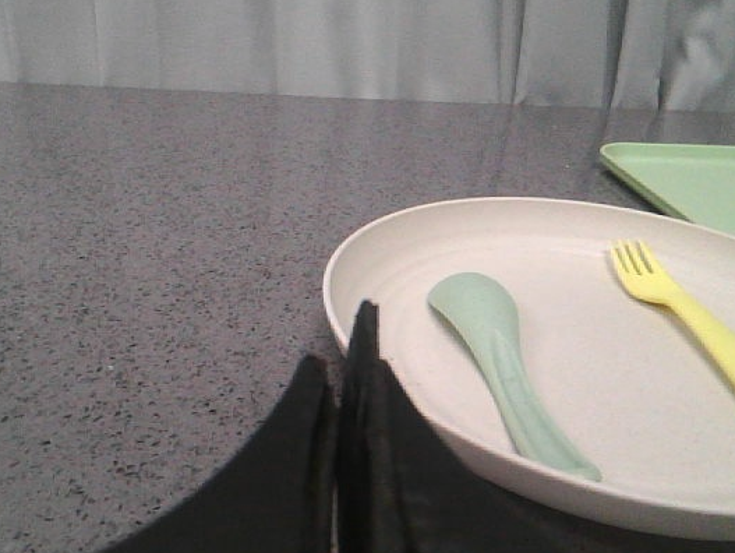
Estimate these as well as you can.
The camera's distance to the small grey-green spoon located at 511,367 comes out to 10 inches.
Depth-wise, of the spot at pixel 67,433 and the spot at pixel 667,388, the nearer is the spot at pixel 67,433.
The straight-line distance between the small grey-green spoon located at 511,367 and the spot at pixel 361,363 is 6 inches.
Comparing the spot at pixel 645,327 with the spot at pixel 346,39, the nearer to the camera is the spot at pixel 645,327.
